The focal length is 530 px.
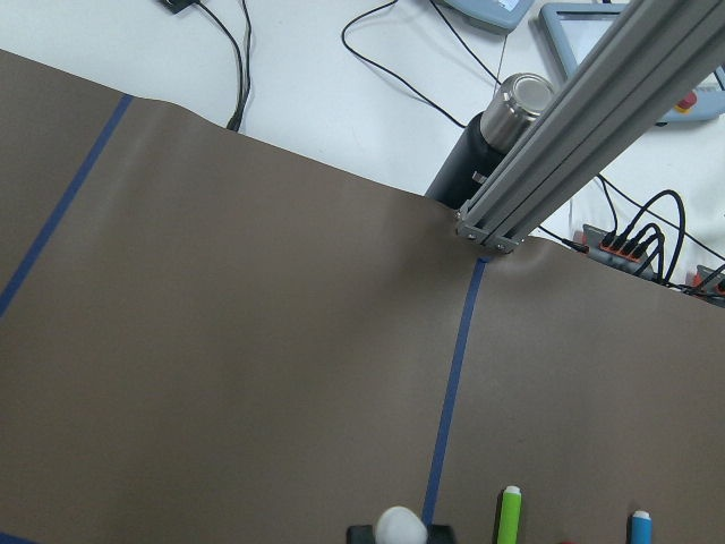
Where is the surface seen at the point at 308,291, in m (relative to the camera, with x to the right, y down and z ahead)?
(-0.051, 0.017, 0.501)

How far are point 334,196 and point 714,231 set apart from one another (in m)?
0.60

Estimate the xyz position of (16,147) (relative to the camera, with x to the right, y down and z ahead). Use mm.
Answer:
(-327, -119, 494)

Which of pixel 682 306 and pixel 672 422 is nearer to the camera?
pixel 672 422

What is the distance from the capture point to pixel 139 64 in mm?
683

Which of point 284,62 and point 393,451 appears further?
point 284,62

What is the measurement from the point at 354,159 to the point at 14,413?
465 mm

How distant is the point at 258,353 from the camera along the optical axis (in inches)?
18.53

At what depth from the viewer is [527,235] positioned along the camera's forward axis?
52.5cm

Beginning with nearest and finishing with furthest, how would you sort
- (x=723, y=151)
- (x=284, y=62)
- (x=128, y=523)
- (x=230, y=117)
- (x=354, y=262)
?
(x=128, y=523), (x=354, y=262), (x=230, y=117), (x=284, y=62), (x=723, y=151)

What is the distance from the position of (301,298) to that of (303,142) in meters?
0.27

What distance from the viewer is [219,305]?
47.8 centimetres

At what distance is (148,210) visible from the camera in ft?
1.64

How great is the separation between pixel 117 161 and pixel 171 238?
9.8 cm

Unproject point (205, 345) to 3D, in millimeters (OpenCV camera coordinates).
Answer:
(-138, 63, 464)

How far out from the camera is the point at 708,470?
51.8 cm

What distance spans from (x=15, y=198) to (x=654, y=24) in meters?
0.52

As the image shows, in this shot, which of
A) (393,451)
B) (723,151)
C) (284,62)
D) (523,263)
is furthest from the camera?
(723,151)

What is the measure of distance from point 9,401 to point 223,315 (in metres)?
0.18

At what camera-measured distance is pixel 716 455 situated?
1.726 ft

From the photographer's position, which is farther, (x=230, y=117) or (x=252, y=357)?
(x=230, y=117)

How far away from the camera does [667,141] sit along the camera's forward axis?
0.83 meters

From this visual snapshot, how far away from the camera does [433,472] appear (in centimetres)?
46.4
